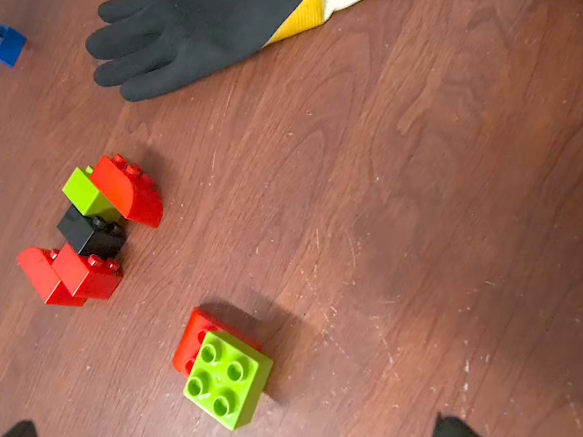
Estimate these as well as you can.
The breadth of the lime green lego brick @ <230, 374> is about 3.5 cm.
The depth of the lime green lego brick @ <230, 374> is 19.7 cm.
